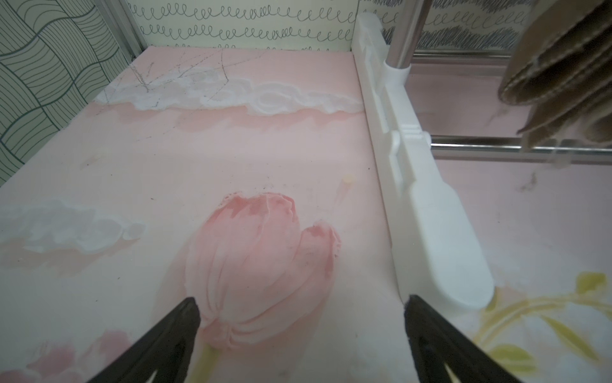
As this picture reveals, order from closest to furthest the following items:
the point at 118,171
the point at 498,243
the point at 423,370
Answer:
the point at 423,370
the point at 498,243
the point at 118,171

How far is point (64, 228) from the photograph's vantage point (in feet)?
0.561

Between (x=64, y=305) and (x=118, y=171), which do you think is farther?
(x=118, y=171)

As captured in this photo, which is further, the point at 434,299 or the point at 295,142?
the point at 295,142

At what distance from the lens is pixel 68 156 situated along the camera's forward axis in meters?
0.217

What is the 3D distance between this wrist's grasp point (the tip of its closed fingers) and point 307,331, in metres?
0.048

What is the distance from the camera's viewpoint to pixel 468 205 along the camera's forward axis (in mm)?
183

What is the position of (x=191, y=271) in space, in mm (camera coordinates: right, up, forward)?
(-78, -56, 152)

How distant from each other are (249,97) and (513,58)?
0.817 ft

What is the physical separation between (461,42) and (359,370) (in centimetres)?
47.7

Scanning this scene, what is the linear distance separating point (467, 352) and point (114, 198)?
250 mm

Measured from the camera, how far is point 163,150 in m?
0.222

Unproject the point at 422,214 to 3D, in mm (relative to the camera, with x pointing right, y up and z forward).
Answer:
(71, -15, 127)

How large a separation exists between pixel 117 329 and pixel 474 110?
38.8 centimetres

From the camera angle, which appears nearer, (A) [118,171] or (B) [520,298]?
(B) [520,298]

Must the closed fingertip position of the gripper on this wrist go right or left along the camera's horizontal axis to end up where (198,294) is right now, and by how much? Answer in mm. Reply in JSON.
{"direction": "left", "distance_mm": 70}

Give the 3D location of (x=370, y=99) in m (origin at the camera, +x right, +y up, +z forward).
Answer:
(0.075, 0.090, 0.237)

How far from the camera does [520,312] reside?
137mm

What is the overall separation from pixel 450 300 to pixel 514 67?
135mm

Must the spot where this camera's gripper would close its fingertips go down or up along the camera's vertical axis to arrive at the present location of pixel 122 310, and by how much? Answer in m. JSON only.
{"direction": "down", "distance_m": 0.024}

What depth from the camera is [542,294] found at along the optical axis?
0.143 m

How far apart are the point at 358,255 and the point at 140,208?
0.599ft

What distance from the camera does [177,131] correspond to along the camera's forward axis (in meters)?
0.240

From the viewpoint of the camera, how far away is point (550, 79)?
123mm

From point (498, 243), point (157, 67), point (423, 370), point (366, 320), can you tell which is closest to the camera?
point (423, 370)

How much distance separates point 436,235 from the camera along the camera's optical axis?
0.120m

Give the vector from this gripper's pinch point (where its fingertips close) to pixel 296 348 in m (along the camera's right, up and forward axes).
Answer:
(-0.003, -0.038, 0.031)
